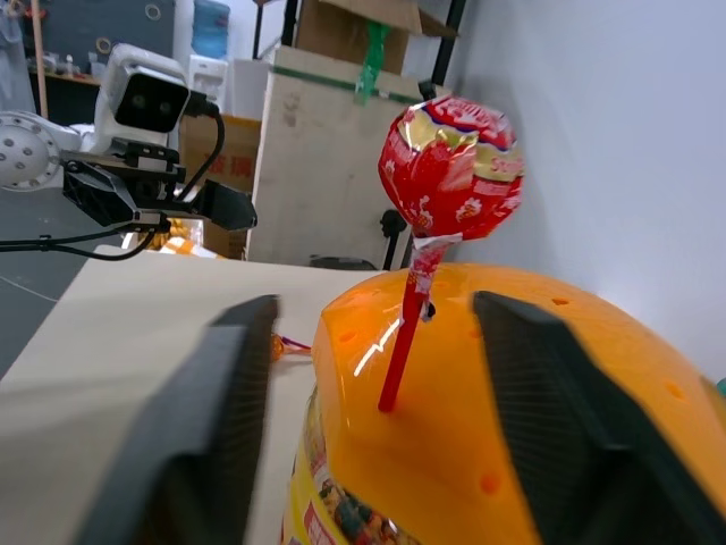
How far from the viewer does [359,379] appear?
0.13 metres

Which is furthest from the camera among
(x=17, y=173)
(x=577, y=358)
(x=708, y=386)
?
(x=17, y=173)

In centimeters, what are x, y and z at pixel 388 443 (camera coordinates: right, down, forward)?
(0.8, 4.6, 11.8)

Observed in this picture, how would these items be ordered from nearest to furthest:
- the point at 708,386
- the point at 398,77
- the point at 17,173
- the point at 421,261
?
1. the point at 421,261
2. the point at 708,386
3. the point at 17,173
4. the point at 398,77

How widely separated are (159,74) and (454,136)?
27.6 cm

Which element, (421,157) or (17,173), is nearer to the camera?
(421,157)

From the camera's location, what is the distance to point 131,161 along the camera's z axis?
0.30 metres

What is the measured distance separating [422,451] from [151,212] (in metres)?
0.25

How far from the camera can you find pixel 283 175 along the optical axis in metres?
1.06

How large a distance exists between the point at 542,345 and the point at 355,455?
6.3 cm

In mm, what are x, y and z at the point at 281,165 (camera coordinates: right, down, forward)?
(-177, -248, 1049)

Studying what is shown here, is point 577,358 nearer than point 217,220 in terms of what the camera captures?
Yes

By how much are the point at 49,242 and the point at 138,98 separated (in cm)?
16.3

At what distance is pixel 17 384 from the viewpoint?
39.2cm

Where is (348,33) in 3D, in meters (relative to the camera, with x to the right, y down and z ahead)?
(-0.018, -0.518, 0.971)

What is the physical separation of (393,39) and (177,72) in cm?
79.0

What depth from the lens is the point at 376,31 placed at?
0.93m

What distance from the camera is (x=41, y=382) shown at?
1.311 ft

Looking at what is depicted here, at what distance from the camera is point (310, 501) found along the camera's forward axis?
0.14 m

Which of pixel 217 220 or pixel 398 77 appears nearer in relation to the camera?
pixel 217 220

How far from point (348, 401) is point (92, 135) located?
0.29m

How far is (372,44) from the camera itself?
3.106 feet

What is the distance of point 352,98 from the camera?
39.67 inches
